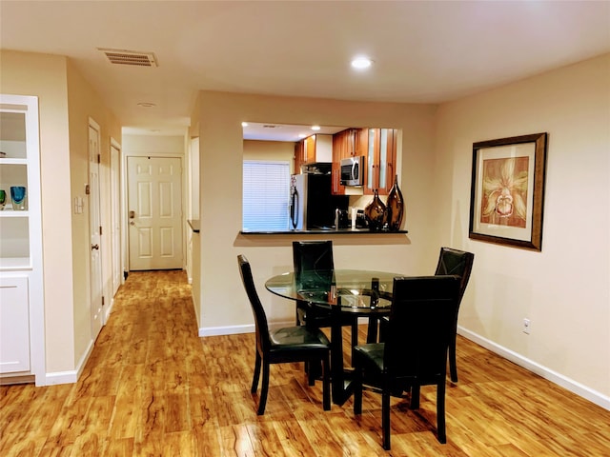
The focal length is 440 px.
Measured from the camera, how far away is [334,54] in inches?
113

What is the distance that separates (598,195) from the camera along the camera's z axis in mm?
2896

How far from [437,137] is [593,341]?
245cm

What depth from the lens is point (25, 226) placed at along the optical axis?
330cm

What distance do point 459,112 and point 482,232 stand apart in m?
1.20

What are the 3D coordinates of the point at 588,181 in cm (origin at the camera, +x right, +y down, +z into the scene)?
(192, -32, 296)

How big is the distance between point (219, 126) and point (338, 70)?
4.33 feet

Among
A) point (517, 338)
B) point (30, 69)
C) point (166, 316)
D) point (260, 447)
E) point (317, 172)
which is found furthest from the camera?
point (317, 172)

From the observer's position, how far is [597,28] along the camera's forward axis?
7.75 feet

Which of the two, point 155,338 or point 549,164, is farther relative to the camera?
point 155,338

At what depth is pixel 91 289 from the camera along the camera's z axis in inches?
147

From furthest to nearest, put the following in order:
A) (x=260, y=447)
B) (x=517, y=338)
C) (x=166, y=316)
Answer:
(x=166, y=316) → (x=517, y=338) → (x=260, y=447)

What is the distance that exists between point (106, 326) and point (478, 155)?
4.01m

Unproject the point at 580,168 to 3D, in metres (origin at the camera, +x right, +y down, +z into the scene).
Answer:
(1.90, -0.42, 3.01)

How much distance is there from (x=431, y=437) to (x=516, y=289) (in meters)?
1.63

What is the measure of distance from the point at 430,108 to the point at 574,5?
8.23ft

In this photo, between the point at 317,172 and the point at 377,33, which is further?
the point at 317,172

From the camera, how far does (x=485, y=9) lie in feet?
6.99

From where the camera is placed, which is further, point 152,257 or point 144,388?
point 152,257

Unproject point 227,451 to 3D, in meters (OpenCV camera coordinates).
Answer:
(-0.42, 1.20, 2.35)

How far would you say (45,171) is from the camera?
2.98 meters

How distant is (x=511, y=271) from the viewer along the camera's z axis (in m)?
3.64

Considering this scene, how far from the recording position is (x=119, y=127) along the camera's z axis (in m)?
5.95
